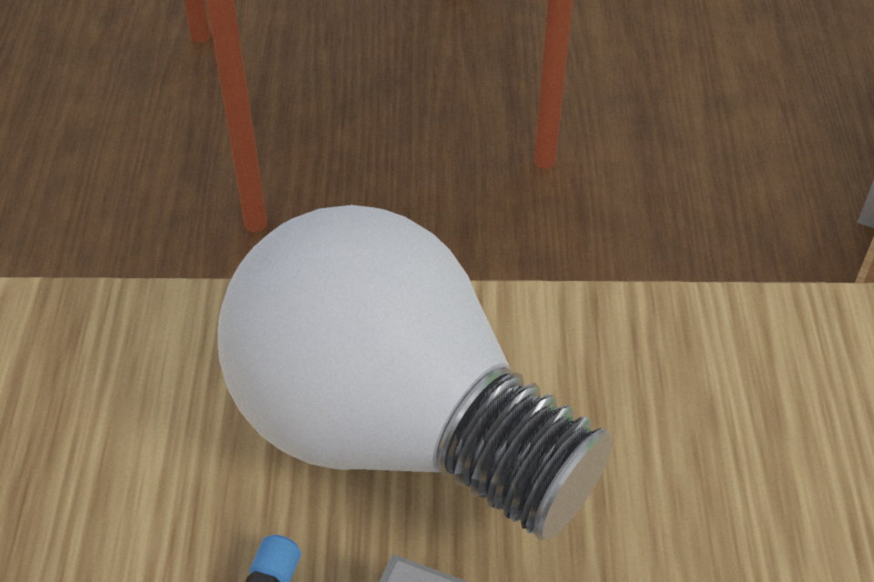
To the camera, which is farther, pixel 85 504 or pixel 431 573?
pixel 85 504

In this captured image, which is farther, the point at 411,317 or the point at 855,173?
the point at 855,173

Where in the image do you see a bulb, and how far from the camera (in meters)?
[395, 367], 0.240 meters

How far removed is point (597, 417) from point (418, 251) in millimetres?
66

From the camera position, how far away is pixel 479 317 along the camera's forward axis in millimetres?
254

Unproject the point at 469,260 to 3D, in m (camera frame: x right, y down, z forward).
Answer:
(0.039, -0.037, 1.500)

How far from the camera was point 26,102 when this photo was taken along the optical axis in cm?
167.9

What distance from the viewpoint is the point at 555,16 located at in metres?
1.42

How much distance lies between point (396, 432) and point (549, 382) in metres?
0.06

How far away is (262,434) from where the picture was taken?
0.844ft

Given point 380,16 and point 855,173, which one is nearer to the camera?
point 855,173

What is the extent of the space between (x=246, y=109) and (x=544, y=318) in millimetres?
1122

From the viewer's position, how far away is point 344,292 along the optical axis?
9.45 inches

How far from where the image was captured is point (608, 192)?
1574 mm

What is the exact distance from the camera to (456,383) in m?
0.24

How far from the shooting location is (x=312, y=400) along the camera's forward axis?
241 mm

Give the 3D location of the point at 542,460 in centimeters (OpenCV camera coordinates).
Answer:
(2.0, 3.2, 23.6)
